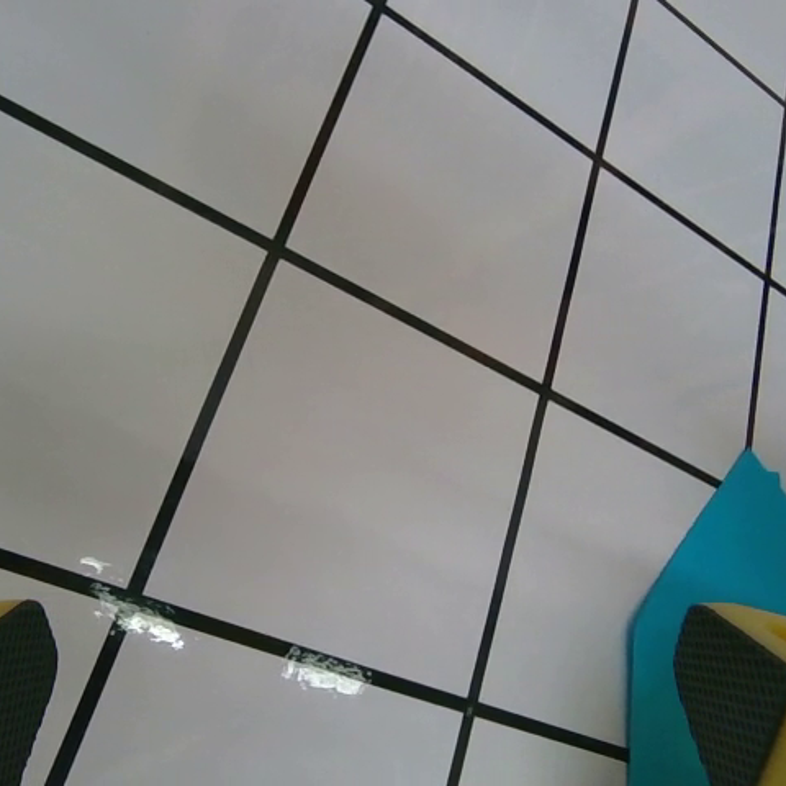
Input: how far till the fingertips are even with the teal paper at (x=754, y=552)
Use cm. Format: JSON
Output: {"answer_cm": 12.3}
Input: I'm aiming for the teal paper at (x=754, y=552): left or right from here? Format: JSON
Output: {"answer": "right"}
